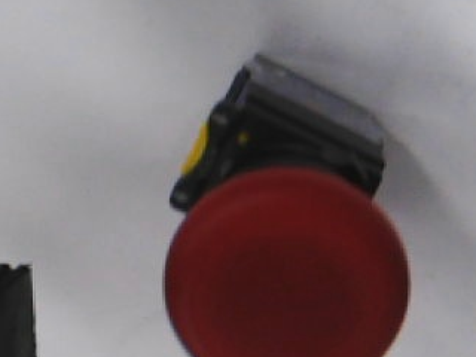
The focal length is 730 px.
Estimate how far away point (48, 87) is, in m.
0.181
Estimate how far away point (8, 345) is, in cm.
10.3
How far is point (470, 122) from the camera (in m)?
0.182
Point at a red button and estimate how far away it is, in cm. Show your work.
Pixel: (286, 281)
Endpoints: (165, 281), (408, 281)
Size in pixels = 408 − 165 = 243 px
Real size ≈ 3.8 cm
Distance = focal length × real size ÷ size in pixels = 730 × 3.8 ÷ 243 = 11.4 cm
